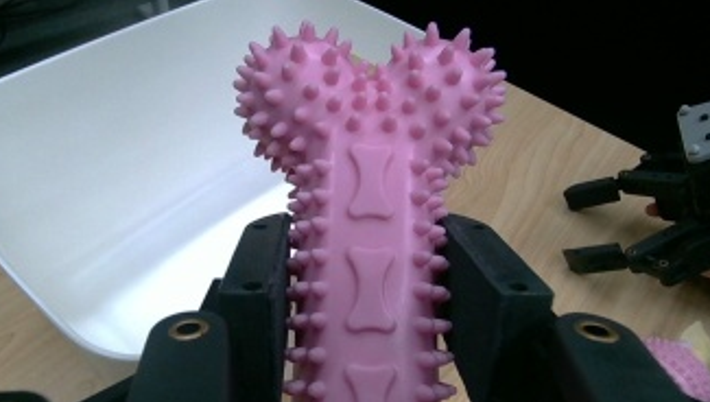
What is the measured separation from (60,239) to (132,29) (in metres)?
0.139

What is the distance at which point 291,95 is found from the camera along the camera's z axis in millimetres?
87

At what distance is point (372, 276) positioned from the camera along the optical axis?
0.076 meters

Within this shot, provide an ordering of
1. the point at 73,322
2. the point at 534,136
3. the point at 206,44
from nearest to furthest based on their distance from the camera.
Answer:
the point at 73,322, the point at 206,44, the point at 534,136

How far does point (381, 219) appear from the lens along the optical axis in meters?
0.080

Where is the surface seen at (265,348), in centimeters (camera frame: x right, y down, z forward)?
(-1.4, 2.2, 7.0)

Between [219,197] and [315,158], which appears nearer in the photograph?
[315,158]

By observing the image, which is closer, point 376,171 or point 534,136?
point 376,171

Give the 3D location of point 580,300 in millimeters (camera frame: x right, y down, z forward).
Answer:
(170, 76, 371)

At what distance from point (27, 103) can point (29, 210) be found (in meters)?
0.064

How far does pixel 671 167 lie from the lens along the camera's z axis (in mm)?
388

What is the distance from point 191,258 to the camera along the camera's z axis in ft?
1.111

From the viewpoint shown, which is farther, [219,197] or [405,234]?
[219,197]

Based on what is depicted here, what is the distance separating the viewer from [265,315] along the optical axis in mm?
68

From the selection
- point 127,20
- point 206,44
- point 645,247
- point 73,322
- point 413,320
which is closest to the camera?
point 413,320

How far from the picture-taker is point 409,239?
0.080m

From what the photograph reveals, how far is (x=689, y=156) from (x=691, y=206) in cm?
5.8

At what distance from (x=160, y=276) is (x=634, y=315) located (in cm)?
35.2

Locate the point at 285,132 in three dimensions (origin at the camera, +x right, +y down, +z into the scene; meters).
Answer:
(-0.013, -0.013, 0.087)

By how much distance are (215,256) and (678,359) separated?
30.0 cm

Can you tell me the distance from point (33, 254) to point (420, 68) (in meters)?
0.280

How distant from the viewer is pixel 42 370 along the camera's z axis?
27.0 centimetres

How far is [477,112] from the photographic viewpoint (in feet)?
0.291
